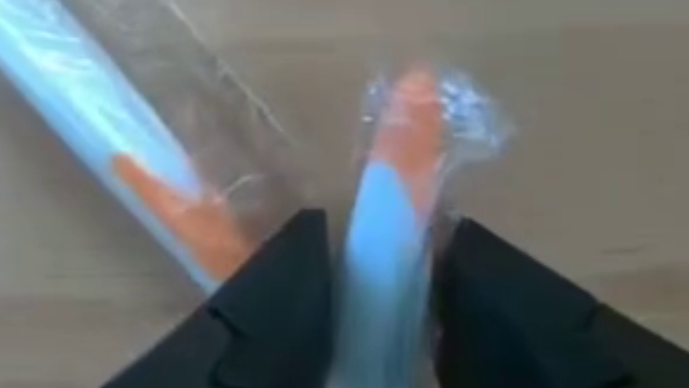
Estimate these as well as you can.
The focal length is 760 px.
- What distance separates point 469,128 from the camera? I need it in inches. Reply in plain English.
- The camera is 4.4 inches from point 469,128.
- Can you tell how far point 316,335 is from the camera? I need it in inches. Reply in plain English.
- Around 3.3 inches.
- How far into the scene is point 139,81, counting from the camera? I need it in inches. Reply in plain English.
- Depth: 4.3 inches.
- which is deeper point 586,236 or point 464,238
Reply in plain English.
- Point 586,236 is farther.
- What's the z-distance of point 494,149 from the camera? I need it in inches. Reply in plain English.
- The camera is 4.5 inches from point 494,149.
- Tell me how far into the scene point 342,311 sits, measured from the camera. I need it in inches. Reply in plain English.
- I'd say 4.1 inches.
